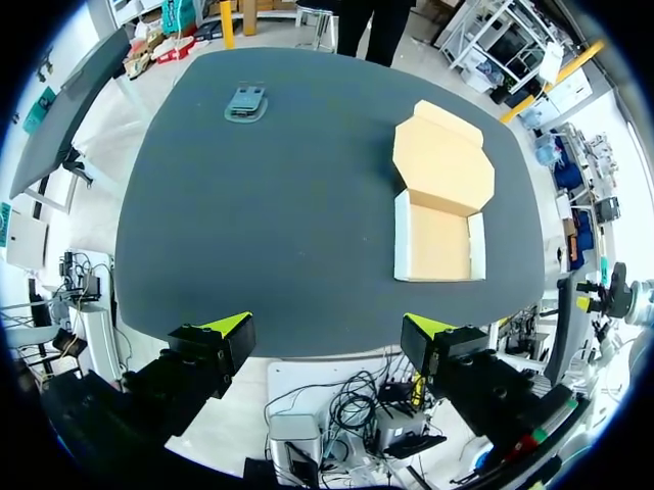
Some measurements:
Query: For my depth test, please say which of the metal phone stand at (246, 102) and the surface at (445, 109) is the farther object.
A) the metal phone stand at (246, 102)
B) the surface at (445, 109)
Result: B)
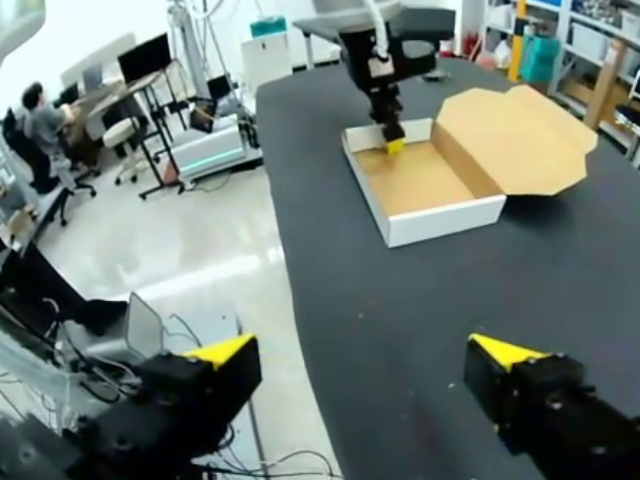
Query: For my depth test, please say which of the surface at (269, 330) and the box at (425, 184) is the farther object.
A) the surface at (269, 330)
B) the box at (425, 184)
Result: A)
